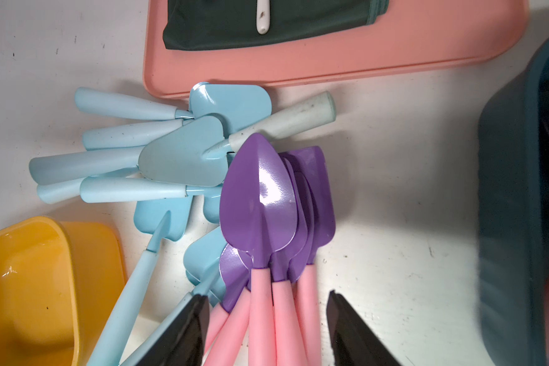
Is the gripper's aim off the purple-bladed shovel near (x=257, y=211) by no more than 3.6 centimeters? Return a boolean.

True

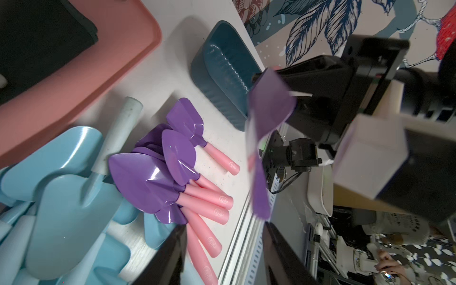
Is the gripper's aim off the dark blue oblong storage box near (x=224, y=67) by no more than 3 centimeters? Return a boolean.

False

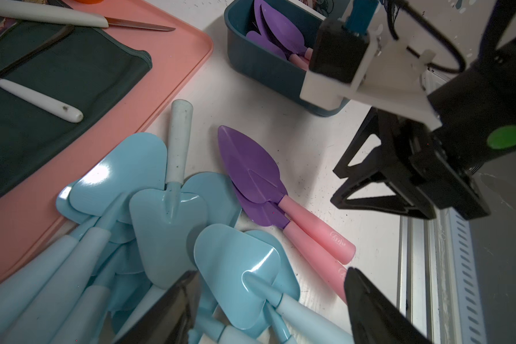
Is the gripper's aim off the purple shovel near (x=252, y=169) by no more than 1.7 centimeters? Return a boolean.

False

